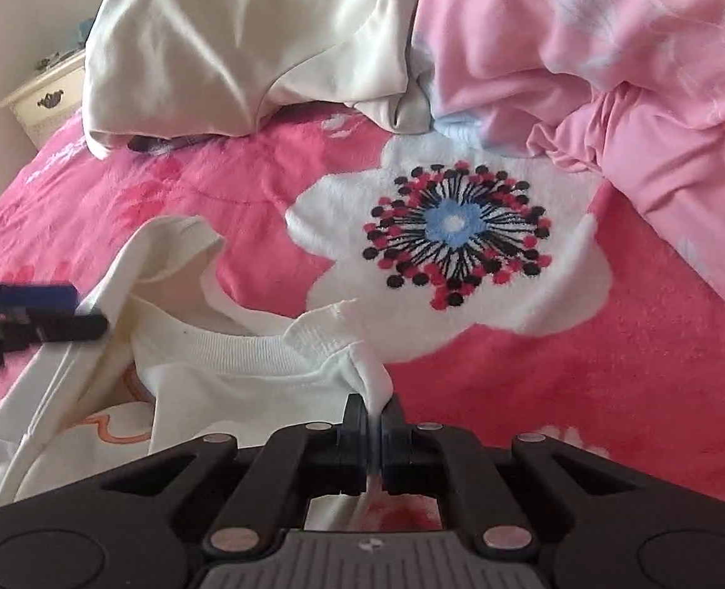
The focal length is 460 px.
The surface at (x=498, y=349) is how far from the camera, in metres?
0.222 metres.

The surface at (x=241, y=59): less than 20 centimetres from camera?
No.

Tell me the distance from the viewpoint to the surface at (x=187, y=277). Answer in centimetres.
23.1 centimetres.

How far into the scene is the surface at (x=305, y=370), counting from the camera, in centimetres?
16.5 centimetres.

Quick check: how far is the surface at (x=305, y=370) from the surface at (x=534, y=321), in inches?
4.9 inches.

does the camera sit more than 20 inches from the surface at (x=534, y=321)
No.

